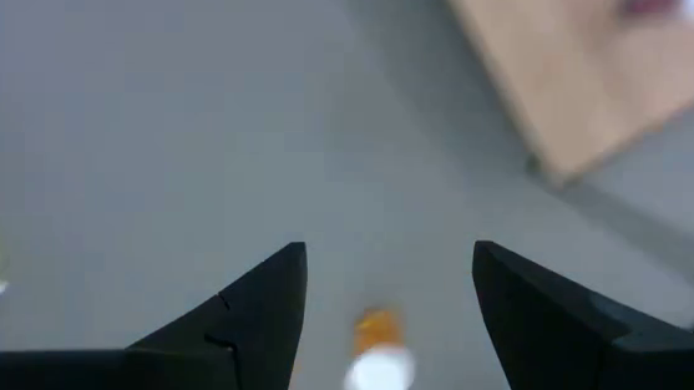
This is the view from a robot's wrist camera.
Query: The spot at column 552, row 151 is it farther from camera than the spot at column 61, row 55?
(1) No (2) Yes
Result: 1
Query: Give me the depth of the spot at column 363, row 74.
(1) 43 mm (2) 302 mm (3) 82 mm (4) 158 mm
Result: 2
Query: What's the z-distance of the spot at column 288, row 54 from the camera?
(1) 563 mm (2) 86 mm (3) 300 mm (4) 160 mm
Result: 3
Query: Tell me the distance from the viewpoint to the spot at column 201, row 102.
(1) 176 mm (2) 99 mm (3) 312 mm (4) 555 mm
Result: 3
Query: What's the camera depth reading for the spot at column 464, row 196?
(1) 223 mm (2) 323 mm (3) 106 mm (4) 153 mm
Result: 2
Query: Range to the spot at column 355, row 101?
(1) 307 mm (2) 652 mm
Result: 1
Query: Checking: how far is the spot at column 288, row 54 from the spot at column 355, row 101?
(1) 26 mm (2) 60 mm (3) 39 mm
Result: 2
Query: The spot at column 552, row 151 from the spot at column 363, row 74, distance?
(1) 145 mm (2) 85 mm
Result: 1
